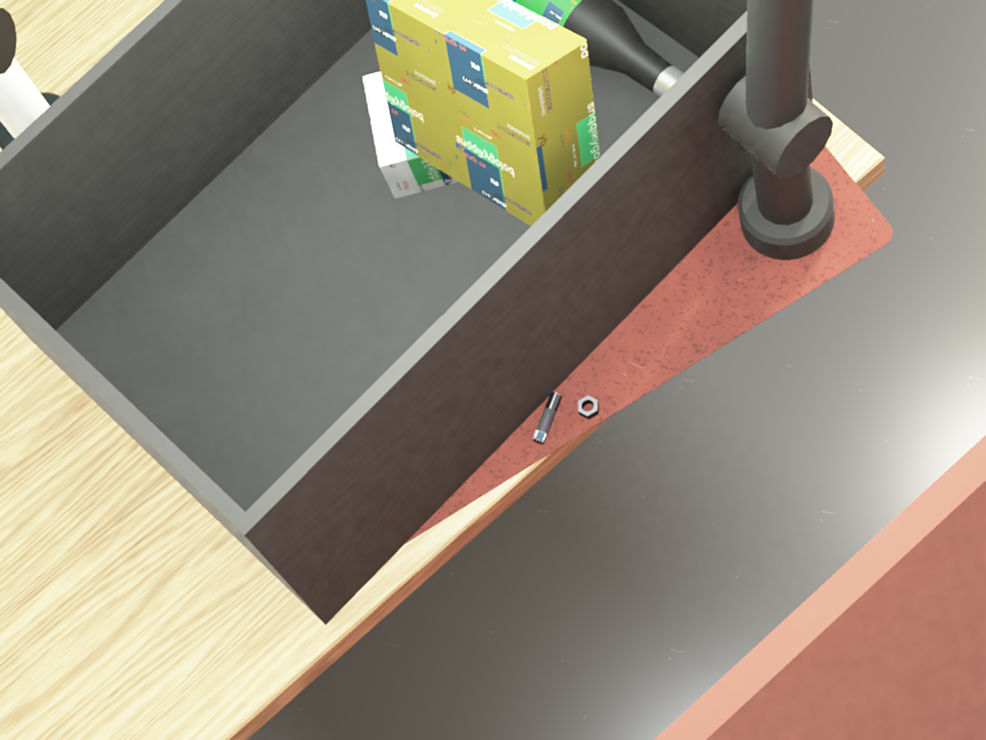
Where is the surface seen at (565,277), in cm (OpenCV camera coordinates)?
(5.7, -7.2, 155.9)

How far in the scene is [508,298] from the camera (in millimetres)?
1509

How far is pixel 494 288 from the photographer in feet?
4.864

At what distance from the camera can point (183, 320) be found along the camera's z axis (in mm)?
1771

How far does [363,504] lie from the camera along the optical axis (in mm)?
1544

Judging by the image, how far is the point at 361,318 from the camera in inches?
68.40

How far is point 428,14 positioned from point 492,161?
0.126m

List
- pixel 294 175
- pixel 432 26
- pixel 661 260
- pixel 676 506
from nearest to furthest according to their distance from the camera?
pixel 432 26 < pixel 661 260 < pixel 294 175 < pixel 676 506

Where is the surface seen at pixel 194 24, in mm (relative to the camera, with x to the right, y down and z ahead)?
(-249, -289, 1674)

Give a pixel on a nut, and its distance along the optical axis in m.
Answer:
(585, 402), 1.661 m

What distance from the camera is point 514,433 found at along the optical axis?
1667 mm

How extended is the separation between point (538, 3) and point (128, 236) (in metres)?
0.420

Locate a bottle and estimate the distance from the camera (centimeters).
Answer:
[609,39], 174.5 centimeters

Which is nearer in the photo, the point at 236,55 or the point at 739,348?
the point at 236,55

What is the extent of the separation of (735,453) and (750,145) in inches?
43.19

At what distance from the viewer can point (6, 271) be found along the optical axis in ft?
5.549

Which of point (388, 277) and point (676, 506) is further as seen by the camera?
point (676, 506)

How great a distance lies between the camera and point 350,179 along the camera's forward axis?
179.8cm

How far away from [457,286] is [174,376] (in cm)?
26.0
